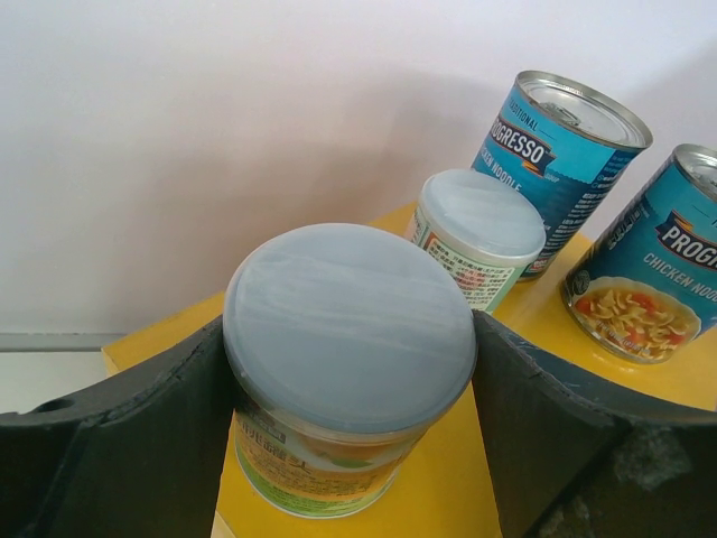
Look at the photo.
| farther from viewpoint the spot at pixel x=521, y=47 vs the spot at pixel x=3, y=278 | The spot at pixel x=3, y=278. |
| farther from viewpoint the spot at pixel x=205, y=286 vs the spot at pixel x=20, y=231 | The spot at pixel x=205, y=286. |
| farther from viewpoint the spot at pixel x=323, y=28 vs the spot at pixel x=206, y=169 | The spot at pixel x=206, y=169. |
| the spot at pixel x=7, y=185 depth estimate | 395 millimeters. |
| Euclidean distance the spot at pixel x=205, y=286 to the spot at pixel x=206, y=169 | 172 millimeters. |
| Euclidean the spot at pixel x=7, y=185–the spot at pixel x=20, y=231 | 57 millimeters. |
